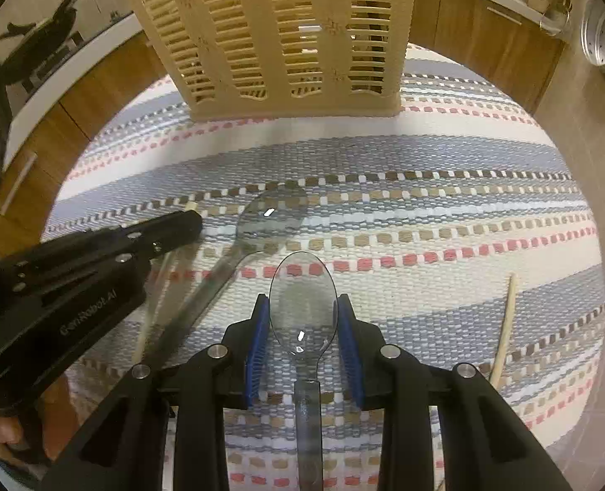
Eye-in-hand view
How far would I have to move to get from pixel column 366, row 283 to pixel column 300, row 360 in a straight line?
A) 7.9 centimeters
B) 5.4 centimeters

B)

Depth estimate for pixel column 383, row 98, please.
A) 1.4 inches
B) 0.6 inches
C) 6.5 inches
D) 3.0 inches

C)

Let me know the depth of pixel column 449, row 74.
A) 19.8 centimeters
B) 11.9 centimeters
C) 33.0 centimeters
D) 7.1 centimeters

A)

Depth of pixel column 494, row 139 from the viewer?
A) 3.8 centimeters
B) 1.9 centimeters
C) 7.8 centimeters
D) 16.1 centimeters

D)

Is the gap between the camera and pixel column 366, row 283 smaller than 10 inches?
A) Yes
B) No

A)

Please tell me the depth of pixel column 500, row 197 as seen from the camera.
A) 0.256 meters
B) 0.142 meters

B)

